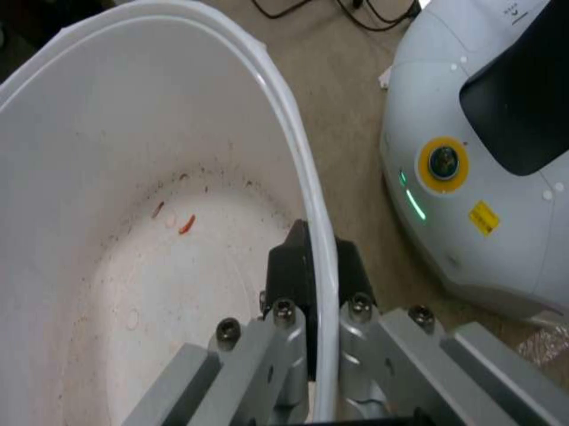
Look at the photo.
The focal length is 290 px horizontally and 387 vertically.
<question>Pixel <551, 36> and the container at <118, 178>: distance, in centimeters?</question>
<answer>approximately 63.4 centimeters</answer>
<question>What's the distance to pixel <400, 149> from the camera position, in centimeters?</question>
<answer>approximately 57.9 centimeters</answer>
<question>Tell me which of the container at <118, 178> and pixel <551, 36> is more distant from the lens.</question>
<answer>pixel <551, 36></answer>
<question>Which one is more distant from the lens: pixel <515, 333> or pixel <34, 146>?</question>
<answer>pixel <515, 333></answer>
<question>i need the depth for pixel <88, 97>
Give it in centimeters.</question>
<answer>approximately 19.7 centimeters</answer>
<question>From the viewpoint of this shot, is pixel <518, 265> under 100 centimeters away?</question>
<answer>yes</answer>
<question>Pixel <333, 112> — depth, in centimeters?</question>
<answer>approximately 87.1 centimeters</answer>
